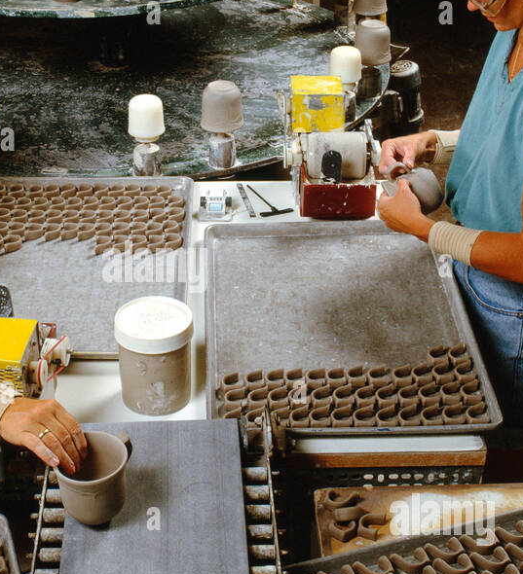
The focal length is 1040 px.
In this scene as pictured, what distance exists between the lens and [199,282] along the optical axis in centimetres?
264

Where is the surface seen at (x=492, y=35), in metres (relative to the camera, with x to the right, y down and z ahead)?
(1.60, -1.76, 7.55)

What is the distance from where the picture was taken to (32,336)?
204cm

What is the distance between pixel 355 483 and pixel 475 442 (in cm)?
26

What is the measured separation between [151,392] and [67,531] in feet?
1.71

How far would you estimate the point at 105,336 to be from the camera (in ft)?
7.92

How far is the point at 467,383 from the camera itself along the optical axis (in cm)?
228

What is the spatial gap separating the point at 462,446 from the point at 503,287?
44cm

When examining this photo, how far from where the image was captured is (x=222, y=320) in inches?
97.1

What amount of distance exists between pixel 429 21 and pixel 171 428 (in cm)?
621

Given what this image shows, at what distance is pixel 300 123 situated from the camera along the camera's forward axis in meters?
2.93

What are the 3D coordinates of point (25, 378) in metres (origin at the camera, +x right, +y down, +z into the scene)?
(-0.47, 0.18, 2.01)

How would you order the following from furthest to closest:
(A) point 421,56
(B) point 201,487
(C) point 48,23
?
(A) point 421,56 > (C) point 48,23 > (B) point 201,487

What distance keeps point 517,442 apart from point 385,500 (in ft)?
1.86

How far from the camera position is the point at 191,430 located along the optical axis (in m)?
1.92

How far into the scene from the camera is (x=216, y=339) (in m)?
2.39

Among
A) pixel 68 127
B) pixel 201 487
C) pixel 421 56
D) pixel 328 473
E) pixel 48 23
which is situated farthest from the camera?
pixel 421 56

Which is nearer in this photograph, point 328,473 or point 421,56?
point 328,473

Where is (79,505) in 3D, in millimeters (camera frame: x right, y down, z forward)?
(-301, 362, 1689)

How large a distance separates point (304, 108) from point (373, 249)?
1.53ft

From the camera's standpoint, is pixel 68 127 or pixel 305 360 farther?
pixel 68 127

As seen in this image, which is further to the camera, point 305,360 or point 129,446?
point 305,360

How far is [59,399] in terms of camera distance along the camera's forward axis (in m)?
2.26
